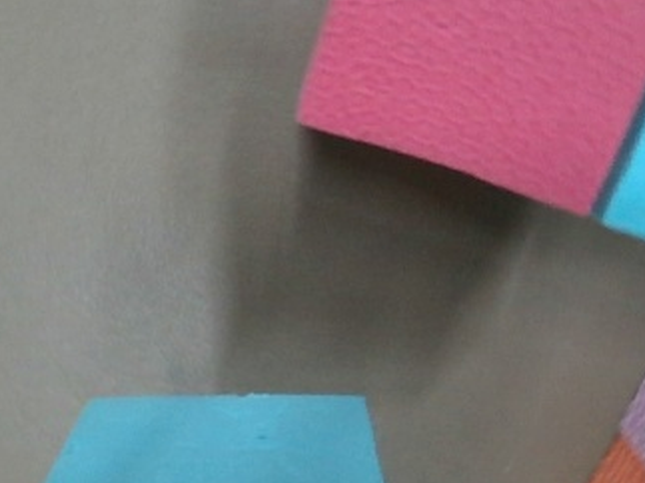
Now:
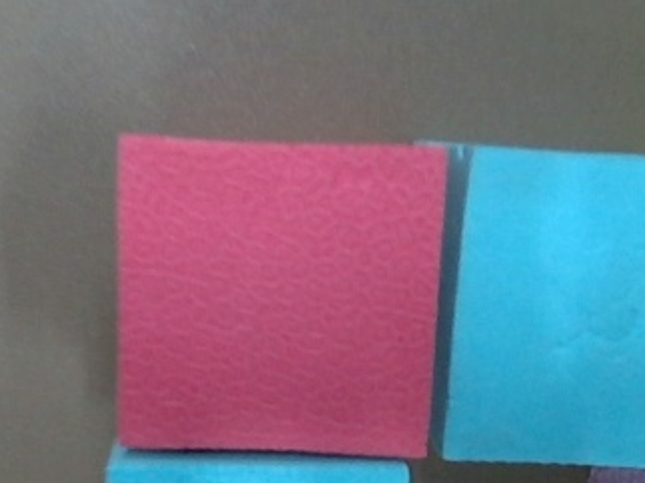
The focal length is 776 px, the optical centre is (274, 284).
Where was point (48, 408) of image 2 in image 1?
[183, 106]
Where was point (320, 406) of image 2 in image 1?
[505, 134]
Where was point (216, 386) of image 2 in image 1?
[411, 85]
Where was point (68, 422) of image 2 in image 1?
[199, 126]
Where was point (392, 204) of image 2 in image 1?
out of view
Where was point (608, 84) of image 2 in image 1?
out of view
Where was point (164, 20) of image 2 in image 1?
out of view
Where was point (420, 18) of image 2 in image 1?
out of view
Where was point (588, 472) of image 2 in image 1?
out of view
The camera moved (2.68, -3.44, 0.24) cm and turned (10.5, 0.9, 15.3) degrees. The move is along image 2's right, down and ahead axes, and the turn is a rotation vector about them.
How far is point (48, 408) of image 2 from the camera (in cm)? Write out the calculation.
In image 1: (183, 106)
Lens distortion: small
With the camera's turn undone = (183, 106) rotated by (-10.5, -0.9, -15.3) degrees = (149, 280)
Shift in y = 280 - 408 = -128 px
Pixels from centre = 280 - 284 = -4 px
Depth = (focal length * move down - pixels from centre * move ahead) / shift = (776 * (-3.44) - (-4) * 0.24) / (-128) = (-2669.44 - (-0.96)) / (-128) = -2668.48 / (-128) = 20.8 cm
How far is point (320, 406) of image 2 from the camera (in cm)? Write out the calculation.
In image 1: (505, 134)
Lens distortion: small
With the camera's turn undone = (505, 134) rotated by (-10.5, -0.9, -15.3) degrees = (459, 225)
Shift in y = 225 - 406 = -181 px
Pixels from centre = 225 - 284 = -59 px
Depth = (focal length * move down - pixels from centre * move ahead) / shift = (776 * (-3.44) - (-59) * 0.24) / (-181) = (-2669.44 - (-14.16)) / (-181) = -2655.28 / (-181) = 14.7 cm
